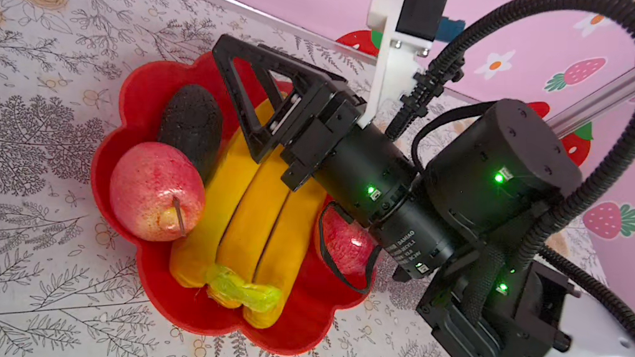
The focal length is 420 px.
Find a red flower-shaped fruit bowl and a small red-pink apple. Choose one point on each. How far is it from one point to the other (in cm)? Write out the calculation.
Red flower-shaped fruit bowl: pixel (321, 293), depth ≈ 35.8 cm
Small red-pink apple: pixel (155, 176), depth ≈ 27.1 cm
Gap in the image plane ≈ 14.4 cm
Depth gap = 35.8 − 27.1 = 8.7 cm
Straight-line distance = √(gap in the image plane² + depth gap²) = √(14.4² + 8.7²) = 16.8 cm
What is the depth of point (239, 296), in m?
0.279
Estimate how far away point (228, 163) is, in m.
0.330
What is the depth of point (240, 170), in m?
0.329
